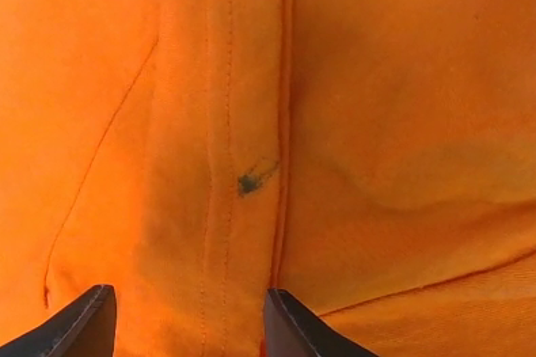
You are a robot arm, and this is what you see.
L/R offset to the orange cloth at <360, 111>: 4 cm to the right.
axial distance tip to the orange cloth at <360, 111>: 2 cm.
